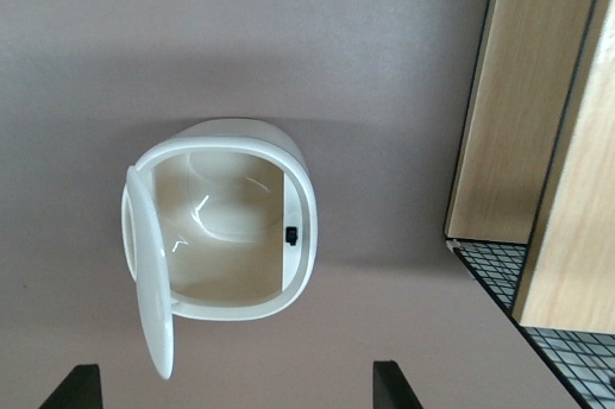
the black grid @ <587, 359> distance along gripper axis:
4.2 inches.
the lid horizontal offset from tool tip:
Left 2.4 inches.
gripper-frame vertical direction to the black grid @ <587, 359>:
Down.
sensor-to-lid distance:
10.4 inches.
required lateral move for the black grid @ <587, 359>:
Right.
